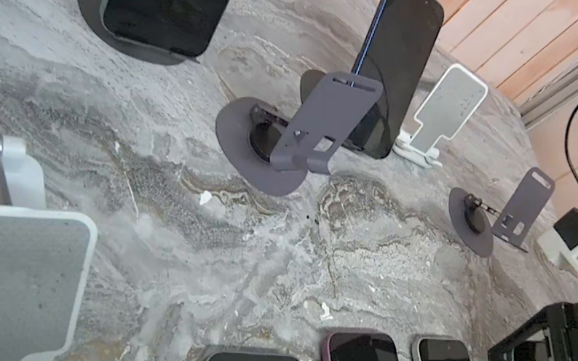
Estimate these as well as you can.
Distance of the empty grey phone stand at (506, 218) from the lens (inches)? 20.1
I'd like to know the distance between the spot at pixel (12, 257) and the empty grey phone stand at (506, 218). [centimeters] 46.3
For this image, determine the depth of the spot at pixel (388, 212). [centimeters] 47.2
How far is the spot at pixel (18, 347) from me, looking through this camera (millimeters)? 215
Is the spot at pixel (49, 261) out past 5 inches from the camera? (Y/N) Y
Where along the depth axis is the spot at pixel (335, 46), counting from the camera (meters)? 0.558
